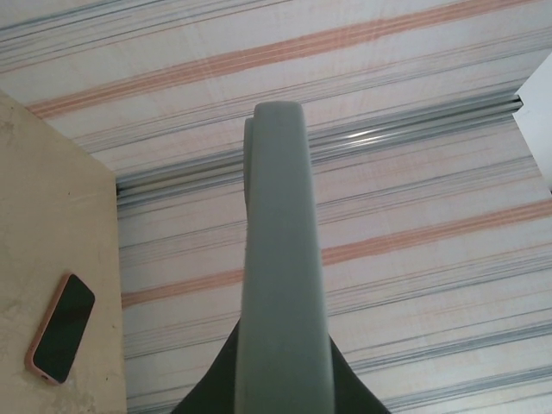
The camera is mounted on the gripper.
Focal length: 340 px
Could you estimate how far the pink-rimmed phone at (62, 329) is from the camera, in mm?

476 mm

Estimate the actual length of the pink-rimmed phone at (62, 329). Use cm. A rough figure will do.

15 cm

